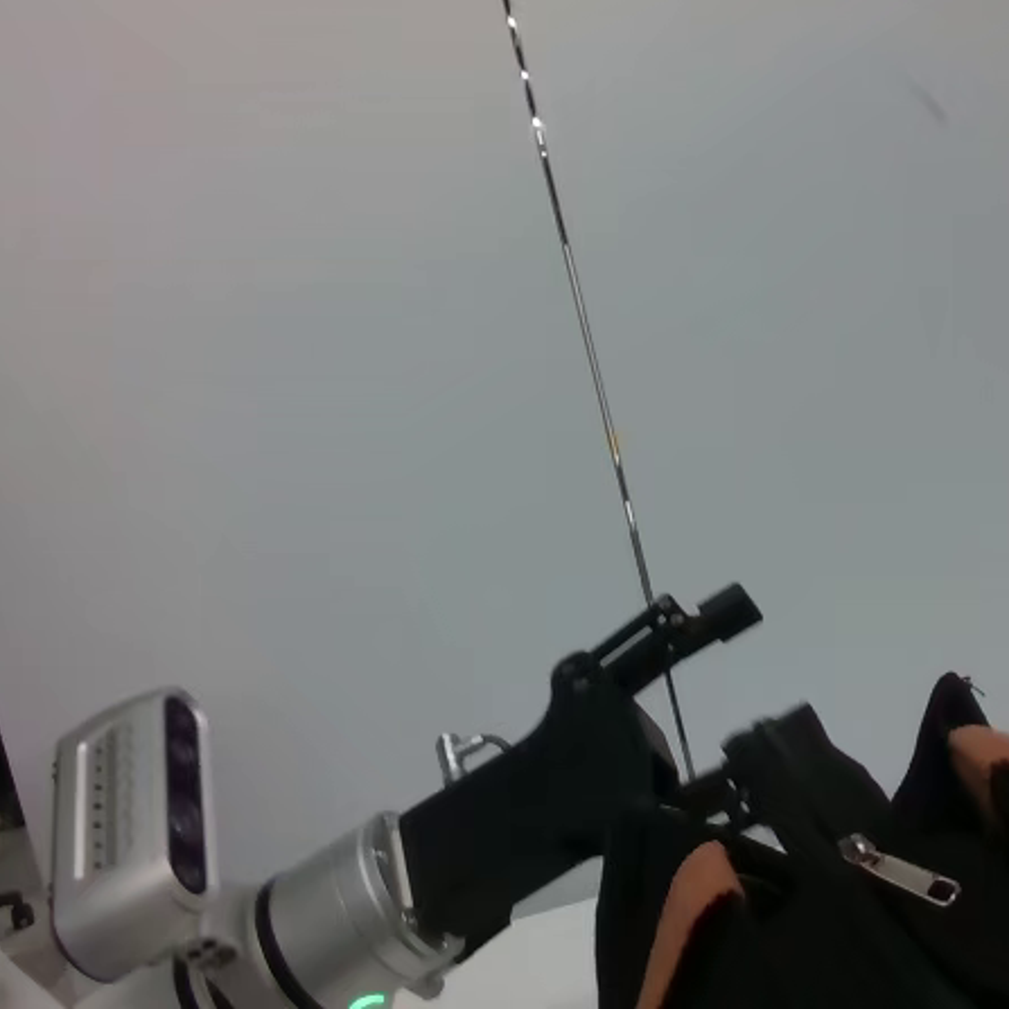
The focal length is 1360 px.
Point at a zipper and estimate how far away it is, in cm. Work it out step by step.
Pixel: (899, 870)
Endpoints: (838, 842), (956, 899)
Apparent size = √((956 − 838)² + (899 − 842)²) = 131 px
Actual size ≈ 3.3 cm
Depth = focal length × actual size ÷ apparent size = 1360 × 3.3 ÷ 131 = 34.3 cm
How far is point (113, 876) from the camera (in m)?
0.383
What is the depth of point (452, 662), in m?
0.831
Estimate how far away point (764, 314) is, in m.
0.835
